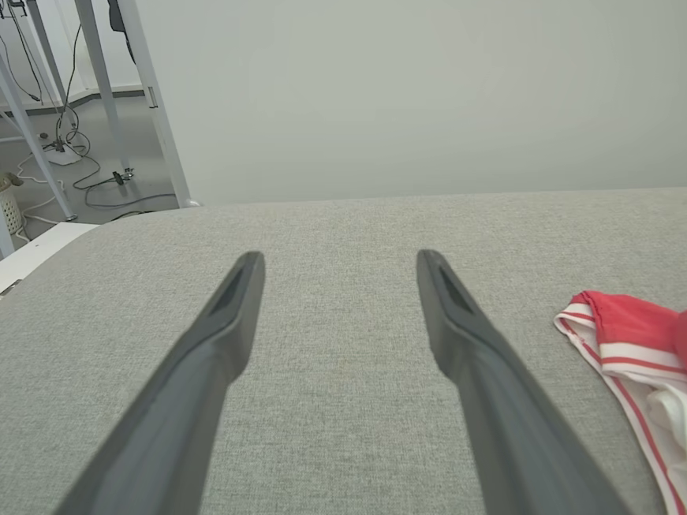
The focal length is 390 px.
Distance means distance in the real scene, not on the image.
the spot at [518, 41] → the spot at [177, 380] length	0.640 m.
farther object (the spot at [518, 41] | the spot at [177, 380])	The spot at [518, 41].
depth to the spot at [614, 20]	0.515 m.
